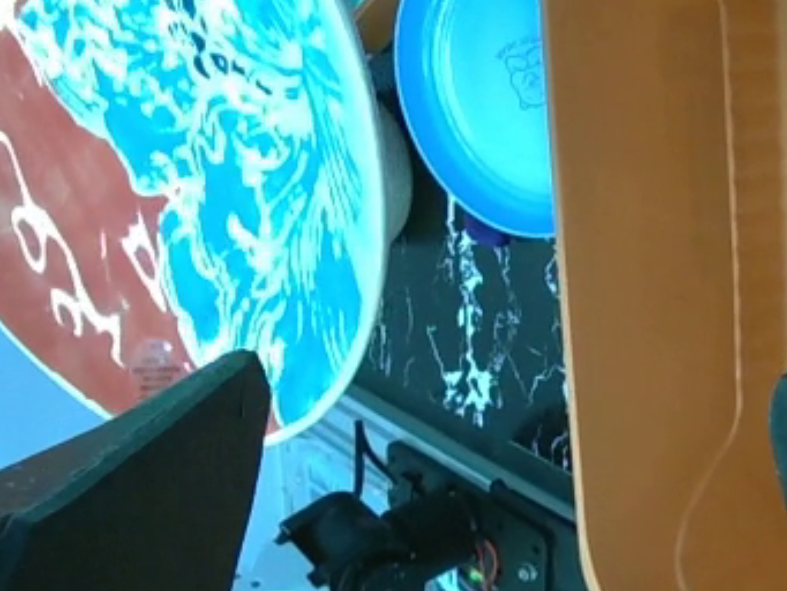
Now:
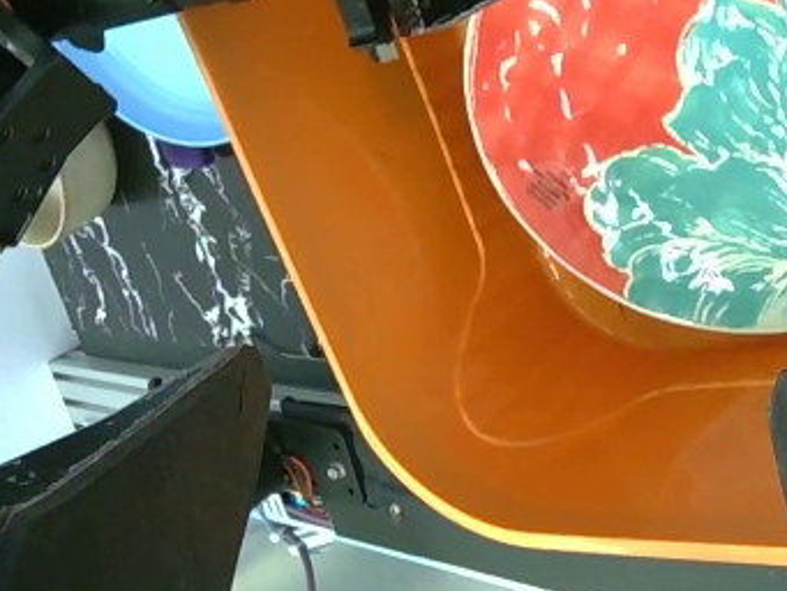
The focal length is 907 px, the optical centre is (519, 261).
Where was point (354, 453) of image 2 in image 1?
[551, 562]
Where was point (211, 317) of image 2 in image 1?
[450, 379]
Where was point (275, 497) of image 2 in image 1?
[453, 571]
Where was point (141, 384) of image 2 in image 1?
[358, 409]
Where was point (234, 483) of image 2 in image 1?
on the gripper
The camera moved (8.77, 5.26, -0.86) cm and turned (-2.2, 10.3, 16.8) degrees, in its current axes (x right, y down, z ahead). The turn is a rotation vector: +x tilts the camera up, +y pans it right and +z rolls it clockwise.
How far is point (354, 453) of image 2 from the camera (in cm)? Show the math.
Same point in image 1: (551, 562)
Lens distortion: small
Without the rotation = (551, 562) rotated by (2.2, -10.3, -16.8) degrees = (470, 526)
Shift in x = 470 - 354 = 116 px
Pixels from centre = 470 - 519 = -49 px
Depth = (focal length * move right - pixels from centre * move ahead) / shift = (907 * 8.77 - (-49) * (-0.86)) / 116 = (7954.39 - 42.14) / 116 = 7912.25 / 116 = 68.2 cm
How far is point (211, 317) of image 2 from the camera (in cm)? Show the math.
Same point in image 1: (450, 379)
Lens distortion: small
Without the rotation = (450, 379) rotated by (2.2, -10.3, -16.8) degrees = (318, 386)
Shift in x = 318 - 211 = 107 px
Pixels from centre = 318 - 519 = -201 px
Depth = (focal length * move right - pixels from centre * move ahead) / shift = (907 * 8.77 - (-201) * (-0.86)) / 107 = (7954.39 - 172.86) / 107 = 7781.53 / 107 = 72.7 cm
